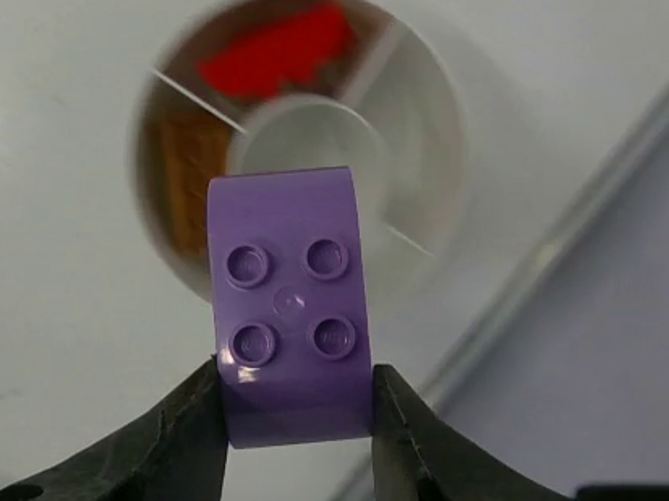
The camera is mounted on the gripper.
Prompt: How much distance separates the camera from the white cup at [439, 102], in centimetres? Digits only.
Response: 28.0

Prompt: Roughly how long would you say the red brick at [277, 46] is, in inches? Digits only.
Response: 2.5

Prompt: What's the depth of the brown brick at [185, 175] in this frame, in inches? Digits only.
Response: 11.3

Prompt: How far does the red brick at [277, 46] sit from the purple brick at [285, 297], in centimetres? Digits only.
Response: 16.5

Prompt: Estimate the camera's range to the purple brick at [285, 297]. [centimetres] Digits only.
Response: 13.1

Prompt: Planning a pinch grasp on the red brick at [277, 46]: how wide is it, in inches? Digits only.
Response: 1.0

